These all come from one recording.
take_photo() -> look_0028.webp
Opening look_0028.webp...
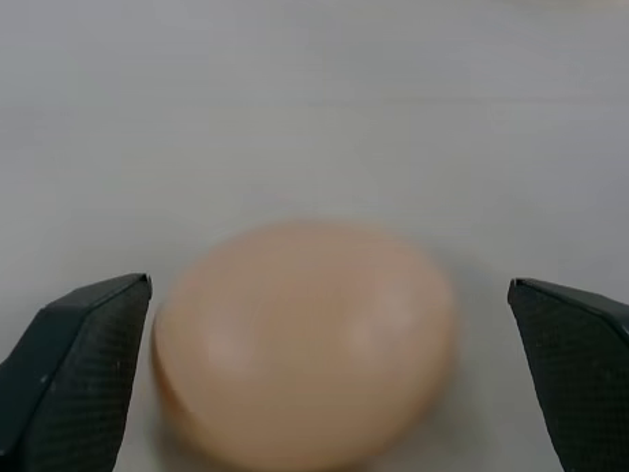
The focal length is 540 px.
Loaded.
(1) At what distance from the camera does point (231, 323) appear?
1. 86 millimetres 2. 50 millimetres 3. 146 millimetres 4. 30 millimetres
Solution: 1
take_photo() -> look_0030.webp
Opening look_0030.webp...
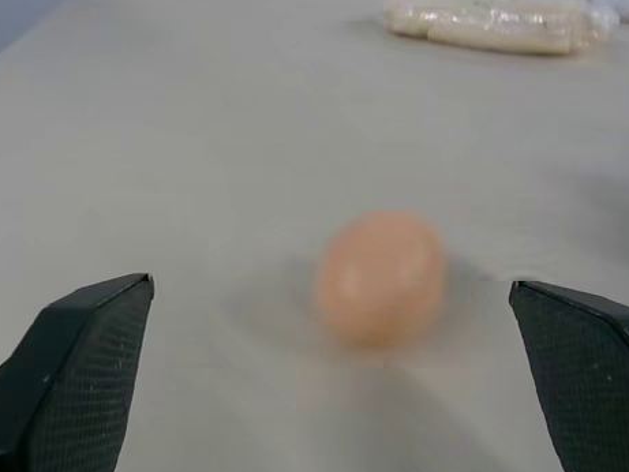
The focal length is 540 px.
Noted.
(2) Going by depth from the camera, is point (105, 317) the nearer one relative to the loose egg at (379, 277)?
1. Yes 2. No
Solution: 1
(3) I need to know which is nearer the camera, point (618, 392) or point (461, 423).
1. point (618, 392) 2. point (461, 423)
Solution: 1
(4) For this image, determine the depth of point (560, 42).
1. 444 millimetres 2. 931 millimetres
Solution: 1
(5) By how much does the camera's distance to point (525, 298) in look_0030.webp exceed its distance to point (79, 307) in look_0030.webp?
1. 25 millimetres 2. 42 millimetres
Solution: 1
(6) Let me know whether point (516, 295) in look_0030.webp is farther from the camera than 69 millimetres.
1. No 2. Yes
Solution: 2
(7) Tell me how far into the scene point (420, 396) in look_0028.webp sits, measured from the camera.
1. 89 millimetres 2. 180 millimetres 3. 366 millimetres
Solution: 1
